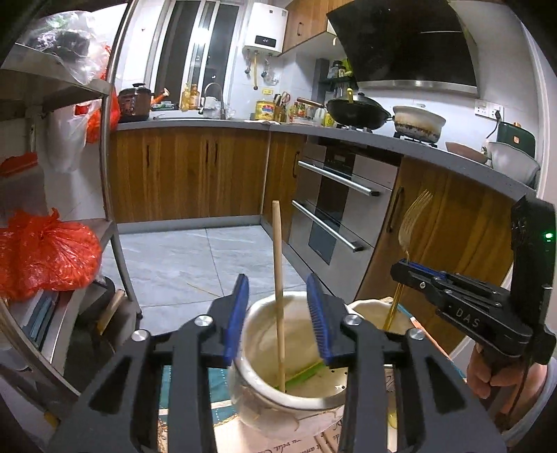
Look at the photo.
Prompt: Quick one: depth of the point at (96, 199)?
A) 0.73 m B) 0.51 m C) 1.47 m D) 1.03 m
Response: D)

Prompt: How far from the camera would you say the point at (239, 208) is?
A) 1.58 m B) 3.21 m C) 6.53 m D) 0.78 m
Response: A)

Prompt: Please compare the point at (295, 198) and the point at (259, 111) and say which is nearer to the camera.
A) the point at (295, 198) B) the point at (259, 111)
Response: A)

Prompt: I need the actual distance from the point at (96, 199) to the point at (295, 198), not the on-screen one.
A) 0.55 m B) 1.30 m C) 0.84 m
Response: B)

